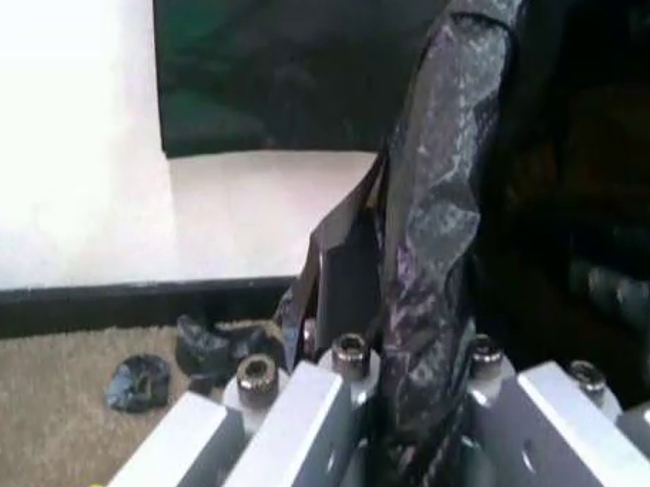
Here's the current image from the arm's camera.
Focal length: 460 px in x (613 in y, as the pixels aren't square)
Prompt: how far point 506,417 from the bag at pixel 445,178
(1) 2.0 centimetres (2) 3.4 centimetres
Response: (2)

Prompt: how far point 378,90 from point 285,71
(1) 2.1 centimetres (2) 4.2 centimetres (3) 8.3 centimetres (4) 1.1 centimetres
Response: (3)

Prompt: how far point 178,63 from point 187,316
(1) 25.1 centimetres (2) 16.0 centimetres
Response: (1)

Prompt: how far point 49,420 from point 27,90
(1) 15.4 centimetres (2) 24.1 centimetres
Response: (2)

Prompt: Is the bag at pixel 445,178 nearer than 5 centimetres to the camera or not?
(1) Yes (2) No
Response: (2)

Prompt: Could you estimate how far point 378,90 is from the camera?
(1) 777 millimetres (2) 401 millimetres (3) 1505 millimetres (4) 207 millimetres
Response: (2)

